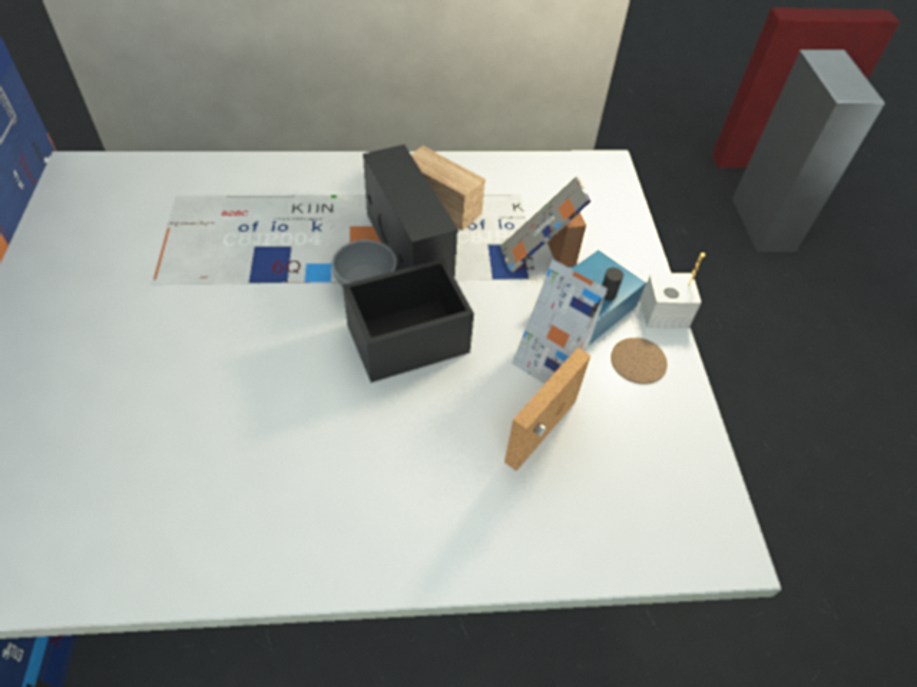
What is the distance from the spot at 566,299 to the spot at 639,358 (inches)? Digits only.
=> 7.1
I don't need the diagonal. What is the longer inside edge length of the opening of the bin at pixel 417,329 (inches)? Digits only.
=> 5.6
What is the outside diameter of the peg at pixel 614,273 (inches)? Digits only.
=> 1.1
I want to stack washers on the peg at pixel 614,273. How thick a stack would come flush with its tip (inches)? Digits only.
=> 1.8
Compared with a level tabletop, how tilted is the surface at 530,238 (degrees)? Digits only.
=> 50
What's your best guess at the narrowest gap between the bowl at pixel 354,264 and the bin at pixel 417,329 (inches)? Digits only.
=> 1.0
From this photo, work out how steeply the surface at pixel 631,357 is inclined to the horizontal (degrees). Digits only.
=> 0
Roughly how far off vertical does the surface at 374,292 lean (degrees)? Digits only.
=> 0
